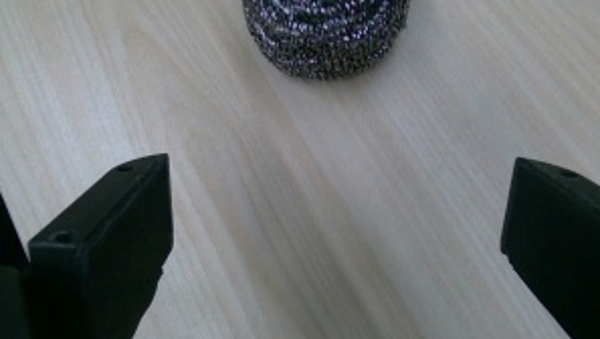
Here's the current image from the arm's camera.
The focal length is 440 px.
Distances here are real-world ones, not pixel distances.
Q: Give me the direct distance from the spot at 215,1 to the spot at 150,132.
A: About 5.8 cm
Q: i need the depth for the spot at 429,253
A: About 15.3 cm
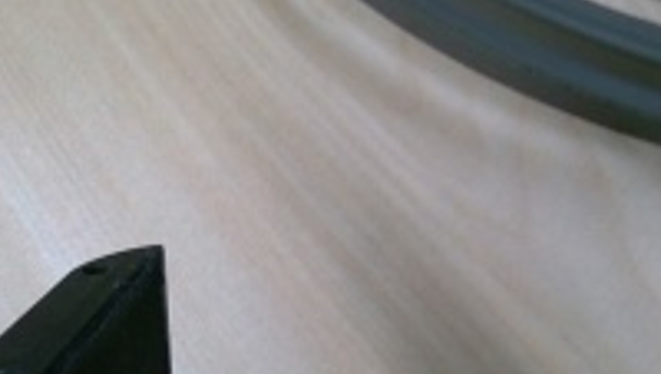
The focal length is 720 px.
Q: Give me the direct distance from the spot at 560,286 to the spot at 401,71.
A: About 6.2 cm
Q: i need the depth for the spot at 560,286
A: About 15.8 cm
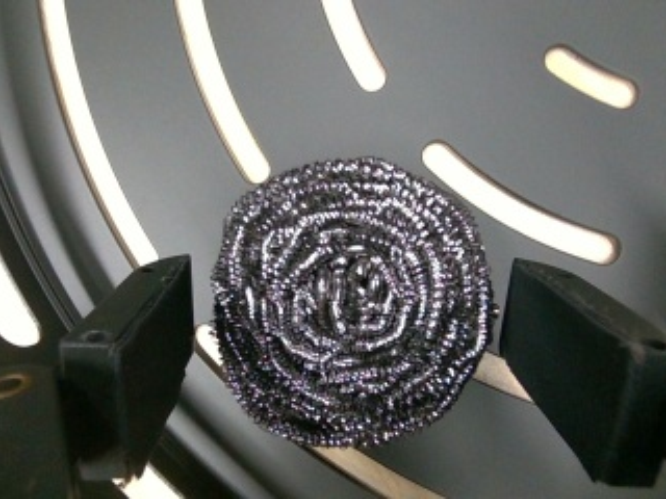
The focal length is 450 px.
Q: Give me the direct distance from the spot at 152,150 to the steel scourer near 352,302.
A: About 8.2 cm
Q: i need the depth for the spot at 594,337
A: About 7.2 cm
